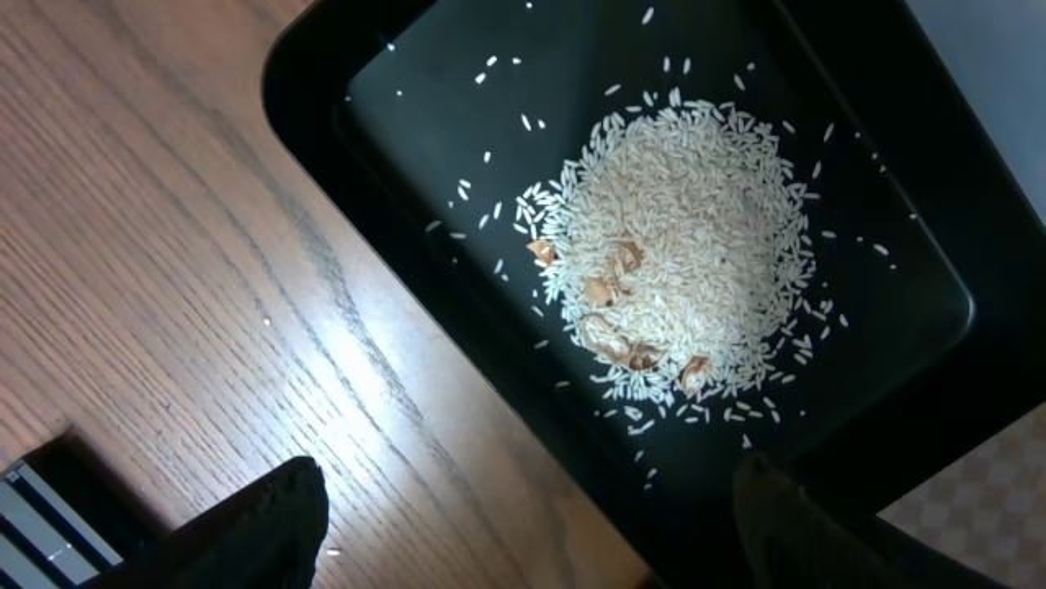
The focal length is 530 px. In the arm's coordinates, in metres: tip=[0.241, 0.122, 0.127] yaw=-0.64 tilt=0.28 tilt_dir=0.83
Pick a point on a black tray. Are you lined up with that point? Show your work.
Black tray: pixel (906, 393)
Going straight down, the gripper lands at: (516, 318)
Offset right in the image ~ 0.173 m
Offset up in the image ~ -0.032 m
Image right, in the arm's axes = (cos(yaw), sin(yaw)) = (cos(-0.64), sin(-0.64)) = (0.802, -0.597)
Image up, in the arm's axes = (-sin(yaw), cos(yaw)) = (0.597, 0.802)
Move = offset right * image right + offset up * image up = 0.173 * (0.802, -0.597) + (-0.032) * (0.597, 0.802) = (0.120, -0.129) m
Goal = tip + move = (0.241, 0.122) + (0.120, -0.129) = (0.361, -0.007) m
Distance to move = sqrt(0.120**2 + (-0.129)**2) = 0.176 m
Lined up (within 0.02 m)? 0.176 >= 0.02, so no
